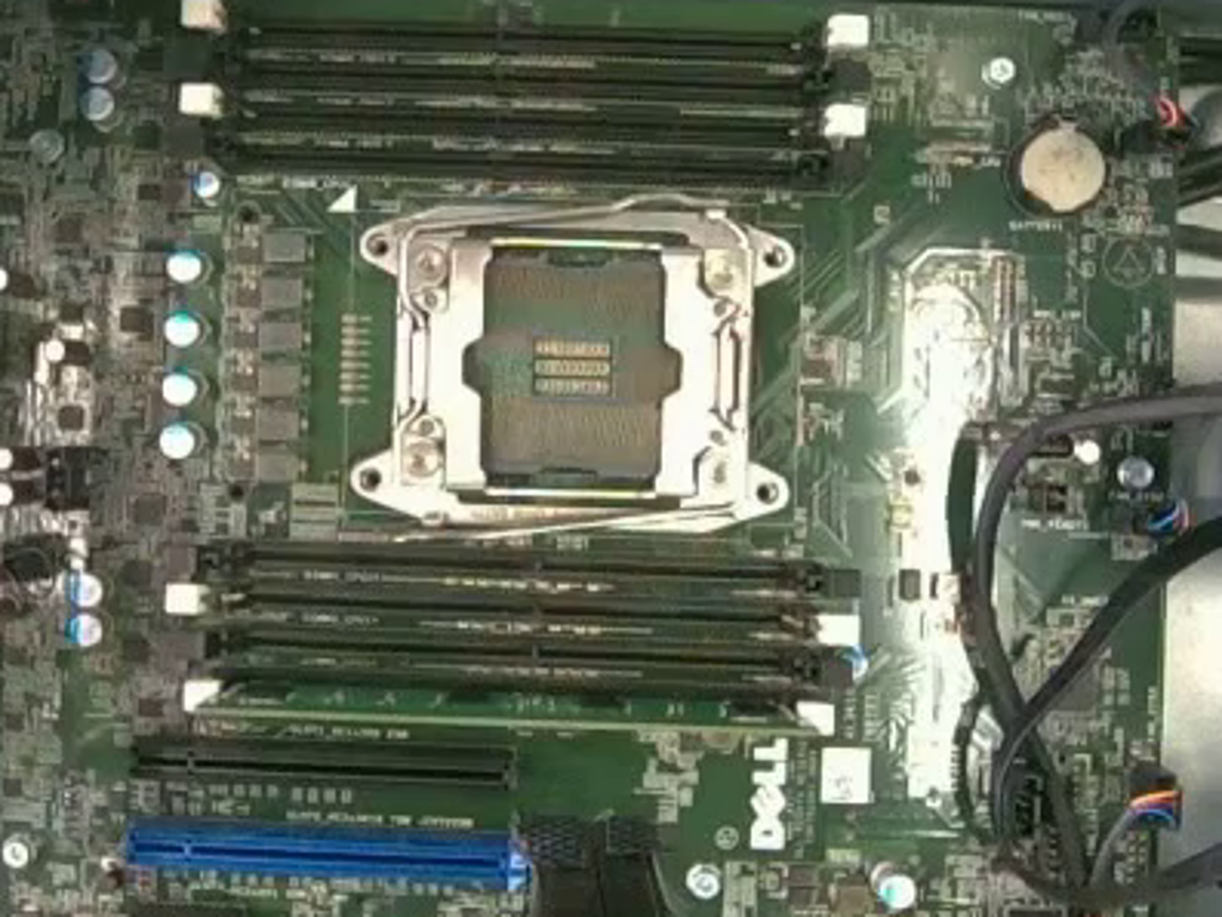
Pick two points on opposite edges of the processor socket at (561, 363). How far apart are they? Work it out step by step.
Physical span ~ 8.5 cm
Endpoints: (395, 359), (749, 369)
Span in the image = sqrt((749 - 395)**2 + (369 - 359)**2) = 354 px
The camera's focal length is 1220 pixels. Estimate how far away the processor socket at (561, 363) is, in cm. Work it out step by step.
Depth = focal length * physical span / span in the image = 1220 * 8.5 / 354 = 29.3 cm
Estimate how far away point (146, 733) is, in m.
0.295
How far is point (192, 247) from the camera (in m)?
0.296
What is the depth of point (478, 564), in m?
0.290
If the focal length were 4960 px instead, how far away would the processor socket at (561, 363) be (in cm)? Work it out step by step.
Depth = focal length * physical span / span in the image = 4960 * 8.5 / 354 = 119.1 cm
